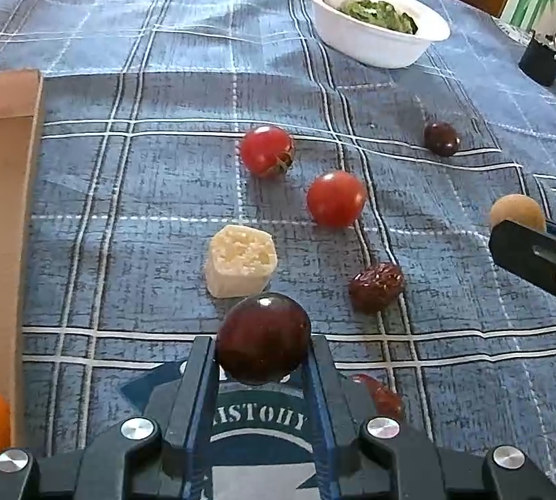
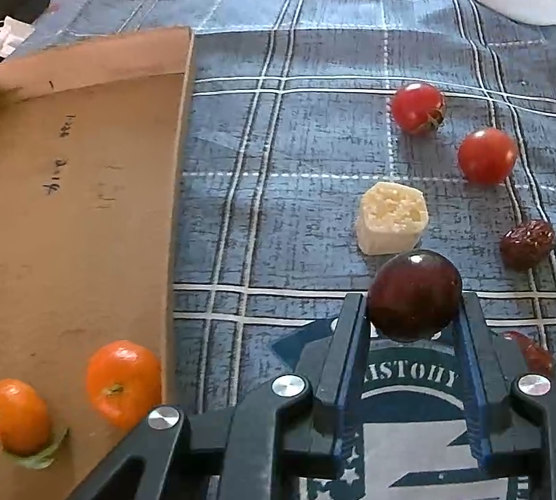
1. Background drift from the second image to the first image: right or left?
left
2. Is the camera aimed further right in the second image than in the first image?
no
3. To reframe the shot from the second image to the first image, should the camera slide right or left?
right
